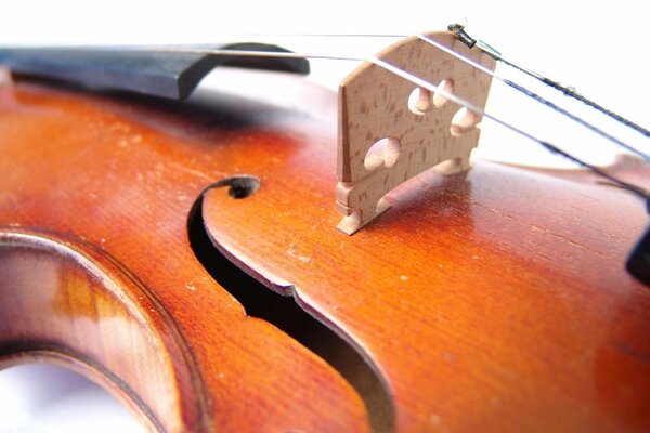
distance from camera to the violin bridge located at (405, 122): 4.6 inches
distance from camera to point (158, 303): 4.5 inches
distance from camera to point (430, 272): 4.3 inches
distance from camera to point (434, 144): 4.9 inches
